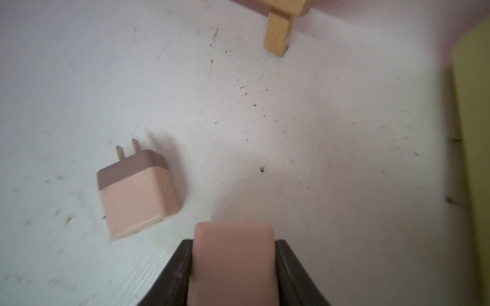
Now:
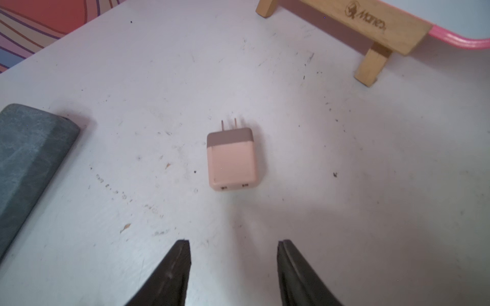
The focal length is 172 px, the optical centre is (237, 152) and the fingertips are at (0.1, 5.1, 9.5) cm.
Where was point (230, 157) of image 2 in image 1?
[130, 195]
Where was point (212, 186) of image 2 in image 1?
[117, 238]
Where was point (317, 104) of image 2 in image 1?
[232, 91]
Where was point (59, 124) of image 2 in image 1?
out of view
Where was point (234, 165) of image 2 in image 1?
[137, 204]
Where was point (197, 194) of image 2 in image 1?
[113, 244]
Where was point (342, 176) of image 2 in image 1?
[269, 169]
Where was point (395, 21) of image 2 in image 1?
out of view
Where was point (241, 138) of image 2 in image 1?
[140, 166]
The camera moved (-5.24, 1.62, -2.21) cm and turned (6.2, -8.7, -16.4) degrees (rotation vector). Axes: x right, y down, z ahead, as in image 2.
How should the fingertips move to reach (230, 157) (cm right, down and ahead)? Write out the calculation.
Match in image 1: (130, 195)
Lens distortion: small
With the camera's turn undone = (130, 195) rotated by (-6.2, 8.7, 16.4) degrees = (152, 184)
Parallax in x = 152 − 230 = -78 px
Pixels from centre = 152 − 237 = -85 px
Depth = (focal length × move right − pixels from centre × move ahead) / parallax = (172 × (-5.24) − (-85) × (-2.21)) / (-78) = (-901.28 − 187.85) / (-78) = -1089.13 / (-78) = 14.0 cm
Right of the camera = (x − centre x) × depth / focal length = (230 − 237) × 14.0 / 172 = -0.6 cm
Down from the camera = (y − centre y) × depth / focal length = (157 − 152) × 14.0 / 172 = 0.4 cm
From the fingertips = (right, down, depth) − fingertips = (-0.6, 0.4, 14.0) − (0.1, 5.1, 9.5) = (-0.7, -4.7, 4.5) cm
Between the fingers? no
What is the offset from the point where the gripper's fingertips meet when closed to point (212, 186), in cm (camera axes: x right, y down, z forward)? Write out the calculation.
Match in image 1: (117, 238)
Lens distortion: small
With the camera's turn undone = (117, 238) rotated by (-6.2, 8.7, 16.4) degrees = (127, 220)
Parallax in x = 127 − 212 = -85 px
Pixels from centre = 127 − 237 = -110 px
Depth = (focal length × move right − pixels from centre × move ahead) / parallax = (172 × (-5.24) − (-110) × (-2.21)) / (-85) = (-901.28 − 243.1) / (-85) = -1144.38 / (-85) = 13.5 cm
Right of the camera ≈ -1.9 cm
Down from the camera ≈ 2.5 cm
From the fingertips = (right, down, depth) − fingertips = (-1.9, 2.5, 13.5) − (0.1, 5.1, 9.5) = (-2.0, -2.6, 4.0) cm
Between the fingers? no
